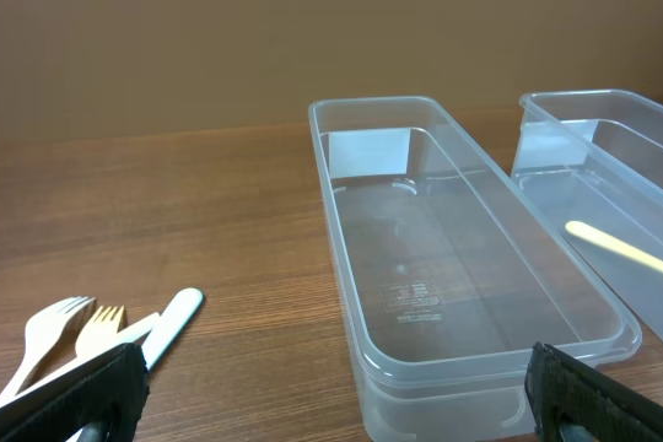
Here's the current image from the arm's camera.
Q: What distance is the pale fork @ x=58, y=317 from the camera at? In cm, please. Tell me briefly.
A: Roughly 29.2 centimetres.
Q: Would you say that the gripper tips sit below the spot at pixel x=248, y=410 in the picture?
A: No.
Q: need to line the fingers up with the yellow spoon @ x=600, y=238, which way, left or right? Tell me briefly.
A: I'd say right.
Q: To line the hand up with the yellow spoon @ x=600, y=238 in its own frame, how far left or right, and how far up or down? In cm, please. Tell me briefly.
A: It's 22.6 centimetres to the right and 9.0 centimetres down.
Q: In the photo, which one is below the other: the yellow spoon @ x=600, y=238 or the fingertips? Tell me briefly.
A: In the photo, the fingertips are below the yellow spoon @ x=600, y=238.
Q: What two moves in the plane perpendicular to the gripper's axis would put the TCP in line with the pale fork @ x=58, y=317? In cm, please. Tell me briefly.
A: Move 20.6 centimetres to the left and 12.0 centimetres down.
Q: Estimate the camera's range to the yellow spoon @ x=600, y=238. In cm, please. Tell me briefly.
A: About 33.9 centimetres from the camera.
